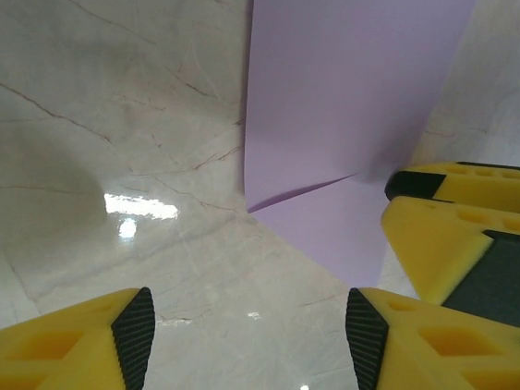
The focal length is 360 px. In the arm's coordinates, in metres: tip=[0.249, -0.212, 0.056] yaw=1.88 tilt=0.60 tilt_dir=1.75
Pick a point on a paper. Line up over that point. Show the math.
Paper: pixel (358, 25)
Going straight down, the gripper lands at: (183, 228)
Gap right in the image ≈ 0.069 m
Gap up in the image ≈ 0.058 m
Image right, in the arm's axes = (cos(yaw), sin(yaw)) = (cos(1.88), sin(1.88)) = (-0.304, 0.953)
Image up, in the arm's axes = (-sin(yaw), cos(yaw)) = (-0.953, -0.304)
Move = gap right × image right + gap up × image up = 0.069 × (-0.304, 0.953) + 0.058 × (-0.953, -0.304) = (-0.076, 0.048) m
Target = tip + move = (0.249, -0.212) + (-0.076, 0.048) = (0.173, -0.164) m
Length of the move = √((-0.076)² + 0.048²) = 0.090 m
Lined up to begin with (within 0.02 m)? 0.090 ≥ 0.02, so no
